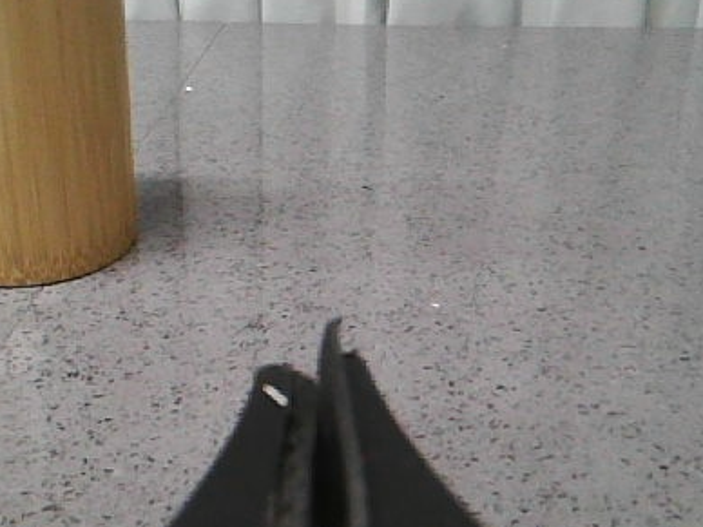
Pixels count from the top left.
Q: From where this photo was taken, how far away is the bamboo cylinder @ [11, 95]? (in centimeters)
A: 30.0 centimetres
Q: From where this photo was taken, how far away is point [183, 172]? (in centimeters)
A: 44.3 centimetres
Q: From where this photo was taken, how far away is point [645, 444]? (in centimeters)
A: 26.7 centimetres
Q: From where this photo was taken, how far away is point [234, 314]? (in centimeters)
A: 32.3 centimetres
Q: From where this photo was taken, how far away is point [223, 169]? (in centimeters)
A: 44.9 centimetres
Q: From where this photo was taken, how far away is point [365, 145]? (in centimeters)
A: 48.6 centimetres
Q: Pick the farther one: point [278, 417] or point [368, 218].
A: point [368, 218]
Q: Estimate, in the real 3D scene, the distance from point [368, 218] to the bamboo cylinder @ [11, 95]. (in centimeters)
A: 16.6 centimetres
